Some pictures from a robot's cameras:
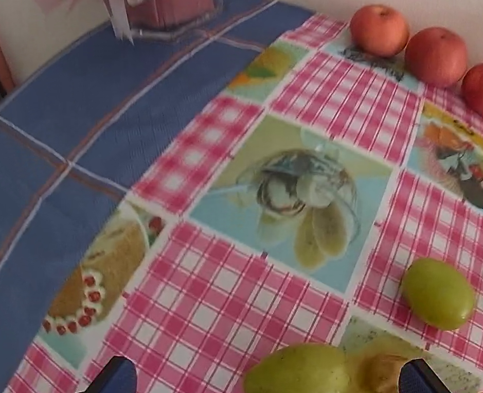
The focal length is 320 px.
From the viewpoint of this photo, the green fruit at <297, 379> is 5 inches away.
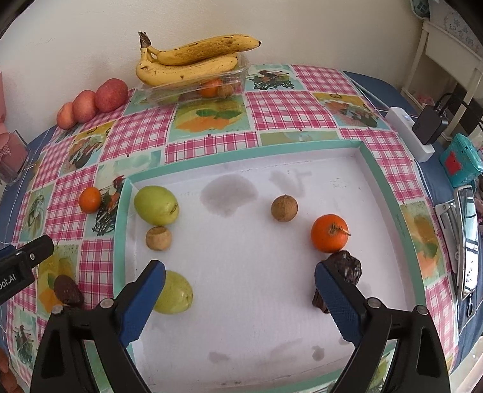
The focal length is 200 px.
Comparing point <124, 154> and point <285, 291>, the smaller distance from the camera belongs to point <285, 291>.
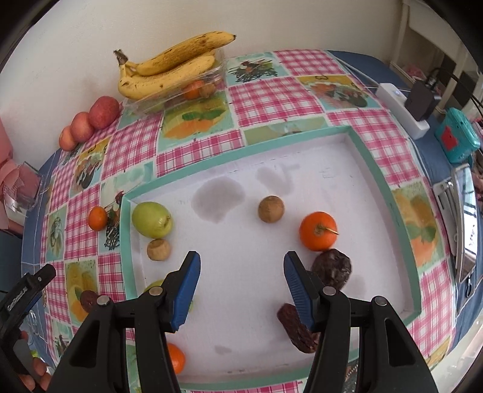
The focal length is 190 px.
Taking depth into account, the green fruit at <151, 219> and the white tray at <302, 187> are 6 inches apart.
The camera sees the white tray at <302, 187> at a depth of 8 inches.
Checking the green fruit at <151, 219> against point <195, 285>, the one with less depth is point <195, 285>.
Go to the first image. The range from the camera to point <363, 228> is 8 inches.
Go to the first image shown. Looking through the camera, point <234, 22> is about 15 inches away.
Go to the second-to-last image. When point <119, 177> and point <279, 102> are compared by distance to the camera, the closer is point <119, 177>.
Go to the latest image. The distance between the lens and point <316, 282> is 3 inches.
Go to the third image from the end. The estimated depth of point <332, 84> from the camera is 11 inches.
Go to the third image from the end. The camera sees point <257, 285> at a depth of 7 inches.
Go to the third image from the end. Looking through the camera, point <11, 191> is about 9 inches away.
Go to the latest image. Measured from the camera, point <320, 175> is 8 inches away.
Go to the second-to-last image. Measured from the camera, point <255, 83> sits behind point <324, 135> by 4 inches.
